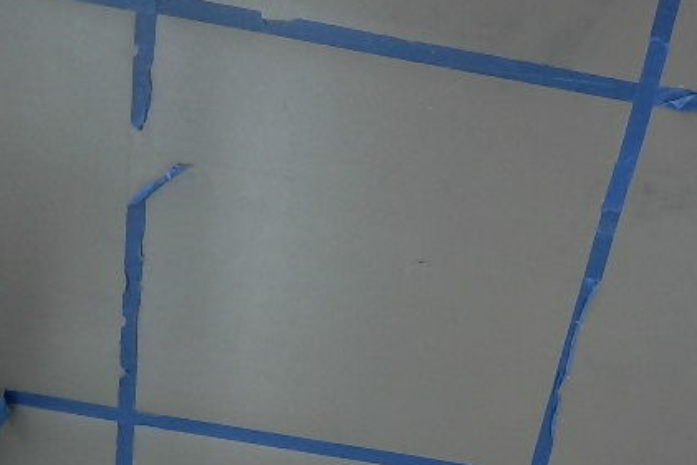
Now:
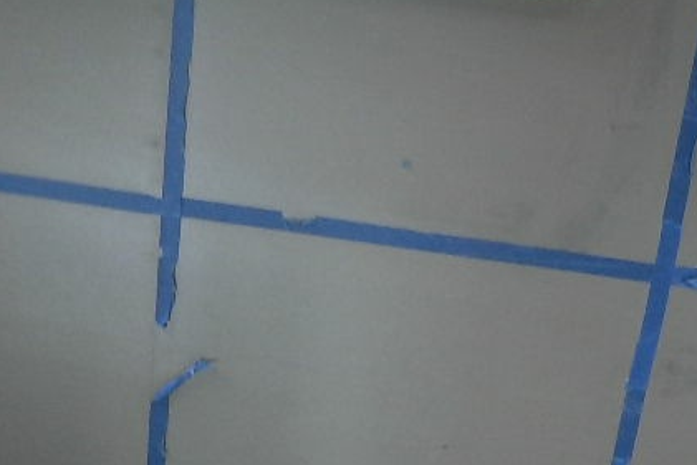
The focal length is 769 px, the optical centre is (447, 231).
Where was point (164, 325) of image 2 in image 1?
[140, 127]
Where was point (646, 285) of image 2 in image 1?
[628, 104]
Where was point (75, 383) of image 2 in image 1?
[51, 184]
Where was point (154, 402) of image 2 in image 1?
[131, 206]
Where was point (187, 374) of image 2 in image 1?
[164, 178]
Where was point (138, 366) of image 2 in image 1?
[114, 169]
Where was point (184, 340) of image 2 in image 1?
[161, 143]
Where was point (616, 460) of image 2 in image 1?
[587, 280]
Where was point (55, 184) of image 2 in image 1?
out of view
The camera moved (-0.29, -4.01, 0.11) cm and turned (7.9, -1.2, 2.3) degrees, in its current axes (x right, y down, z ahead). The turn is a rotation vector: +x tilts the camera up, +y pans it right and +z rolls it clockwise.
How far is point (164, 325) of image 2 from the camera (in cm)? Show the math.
Match in image 1: (140, 127)
Lens distortion: small
With the camera's turn undone = (140, 127) rotated by (-7.9, 1.2, -2.3) degrees = (159, 246)
Parallax in y = 246 - 325 = -79 px
Pixels from centre = 246 - 231 = 15 px
Depth = (focal length · move down - pixels from centre · move ahead) / parallax = (769 · (-4.01) - 15 · 0.11) / (-79) = (-3083.69 - 1.65) / (-79) = -3085.34 / (-79) = 39.1 cm
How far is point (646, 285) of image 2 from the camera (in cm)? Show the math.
Match in image 1: (628, 104)
Lens distortion: small
With the camera's turn undone = (628, 104) rotated by (-7.9, 1.2, -2.3) degrees = (639, 203)
Parallax in y = 203 - 285 = -82 px
Pixels from centre = 203 - 231 = -28 px
Depth = (focal length · move down - pixels from centre · move ahead) / parallax = (769 · (-4.01) - (-28) · 0.11) / (-82) = (-3083.69 - (-3.08)) / (-82) = -3080.61 / (-82) = 37.6 cm
